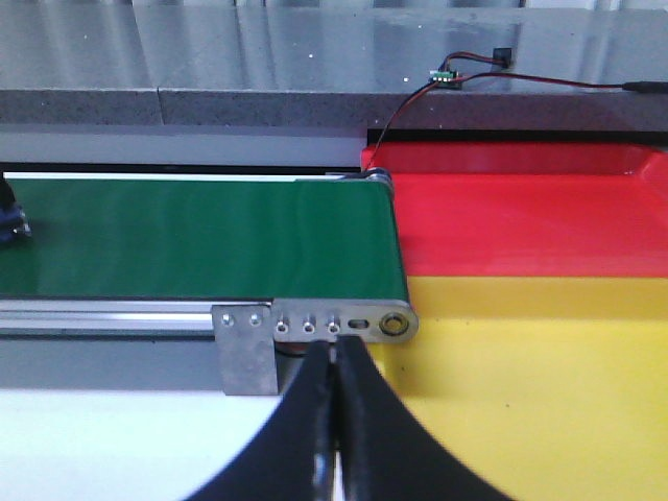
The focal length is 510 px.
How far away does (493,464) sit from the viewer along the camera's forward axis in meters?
0.27

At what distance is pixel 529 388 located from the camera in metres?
0.32

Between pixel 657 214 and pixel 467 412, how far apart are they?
0.33m

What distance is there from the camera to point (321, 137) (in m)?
0.57

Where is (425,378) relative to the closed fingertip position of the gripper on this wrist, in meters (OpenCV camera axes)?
(0.057, 0.057, 0.210)

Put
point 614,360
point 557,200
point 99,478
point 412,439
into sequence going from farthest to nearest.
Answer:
point 557,200
point 614,360
point 99,478
point 412,439

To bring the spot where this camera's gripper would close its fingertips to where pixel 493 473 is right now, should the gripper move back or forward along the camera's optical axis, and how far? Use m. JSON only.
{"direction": "forward", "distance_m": 0.154}

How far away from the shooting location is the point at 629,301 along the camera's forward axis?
366 millimetres

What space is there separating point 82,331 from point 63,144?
1.180 feet

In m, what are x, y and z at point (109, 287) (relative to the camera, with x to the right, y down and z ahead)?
(-0.127, 0.028, 0.295)

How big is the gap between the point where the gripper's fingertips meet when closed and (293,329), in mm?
175

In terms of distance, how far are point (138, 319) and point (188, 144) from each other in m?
0.33

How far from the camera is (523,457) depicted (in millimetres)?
278

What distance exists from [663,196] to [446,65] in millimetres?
260

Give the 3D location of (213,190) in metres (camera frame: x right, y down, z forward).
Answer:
(-0.091, -0.037, 0.398)

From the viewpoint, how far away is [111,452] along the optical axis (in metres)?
0.28

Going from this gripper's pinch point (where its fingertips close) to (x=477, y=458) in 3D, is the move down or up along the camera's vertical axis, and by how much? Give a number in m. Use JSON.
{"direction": "down", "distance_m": 0.086}

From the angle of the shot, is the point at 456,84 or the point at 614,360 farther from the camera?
the point at 456,84

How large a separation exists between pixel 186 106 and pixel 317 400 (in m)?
0.51

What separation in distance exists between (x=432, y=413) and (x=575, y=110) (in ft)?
1.25

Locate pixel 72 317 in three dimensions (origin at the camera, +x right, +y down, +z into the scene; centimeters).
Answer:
(-14.4, 4.4, 29.0)

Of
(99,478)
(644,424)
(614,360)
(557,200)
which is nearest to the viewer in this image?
(99,478)

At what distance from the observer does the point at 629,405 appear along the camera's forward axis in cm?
30.6

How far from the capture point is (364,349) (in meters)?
0.10

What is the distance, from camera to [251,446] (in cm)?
7.3

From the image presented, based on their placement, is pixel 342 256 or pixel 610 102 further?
pixel 610 102
